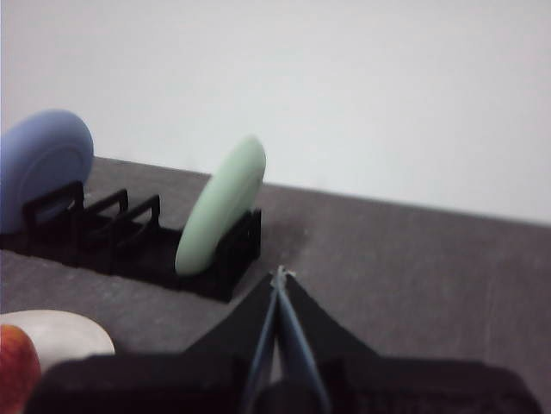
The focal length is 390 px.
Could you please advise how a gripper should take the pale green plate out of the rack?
Grip its rim gently and lift straight up

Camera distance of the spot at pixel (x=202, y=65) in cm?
79cm

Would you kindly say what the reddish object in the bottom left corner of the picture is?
It looks like a red apple, partly cut off by the edge of the picture.

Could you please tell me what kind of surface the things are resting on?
A dark grey, flat surface

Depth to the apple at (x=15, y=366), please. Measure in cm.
31cm

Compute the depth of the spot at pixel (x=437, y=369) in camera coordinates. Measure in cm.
6cm

